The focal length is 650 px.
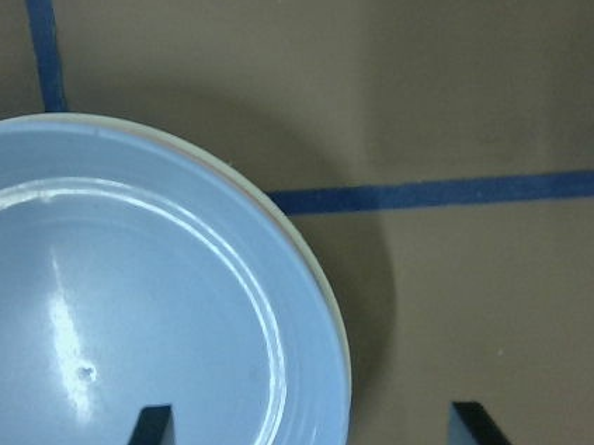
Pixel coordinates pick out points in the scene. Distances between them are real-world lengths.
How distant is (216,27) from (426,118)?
0.271ft

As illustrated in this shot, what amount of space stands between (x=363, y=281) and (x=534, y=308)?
0.066 metres

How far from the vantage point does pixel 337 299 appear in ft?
0.858

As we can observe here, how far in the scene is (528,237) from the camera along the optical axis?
9.80 inches

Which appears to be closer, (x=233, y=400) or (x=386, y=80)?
(x=386, y=80)

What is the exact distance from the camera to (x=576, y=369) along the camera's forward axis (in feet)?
0.864

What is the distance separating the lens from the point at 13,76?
0.243 metres

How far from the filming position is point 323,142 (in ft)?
0.797

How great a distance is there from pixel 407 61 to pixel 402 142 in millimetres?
29

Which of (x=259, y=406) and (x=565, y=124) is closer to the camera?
(x=565, y=124)

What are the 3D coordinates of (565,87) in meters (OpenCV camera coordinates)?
(0.094, -0.047, 0.232)

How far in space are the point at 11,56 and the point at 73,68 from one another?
0.024 m

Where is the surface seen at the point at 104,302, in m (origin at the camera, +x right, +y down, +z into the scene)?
(-0.077, 0.032, 0.258)

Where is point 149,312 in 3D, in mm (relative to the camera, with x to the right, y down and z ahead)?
(-59, 36, 258)

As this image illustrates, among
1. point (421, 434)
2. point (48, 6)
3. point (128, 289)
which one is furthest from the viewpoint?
point (421, 434)

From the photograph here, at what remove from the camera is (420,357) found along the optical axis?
0.266 m

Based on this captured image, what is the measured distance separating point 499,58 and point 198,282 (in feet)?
0.450

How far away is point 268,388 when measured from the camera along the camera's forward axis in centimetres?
26.1

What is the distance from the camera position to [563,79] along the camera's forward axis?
0.231 m

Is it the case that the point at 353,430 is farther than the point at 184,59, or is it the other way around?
the point at 353,430

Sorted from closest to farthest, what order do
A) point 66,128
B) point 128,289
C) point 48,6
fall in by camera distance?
point 66,128, point 48,6, point 128,289

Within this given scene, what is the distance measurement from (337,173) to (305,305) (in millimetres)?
51

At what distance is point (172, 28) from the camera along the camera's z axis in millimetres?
234
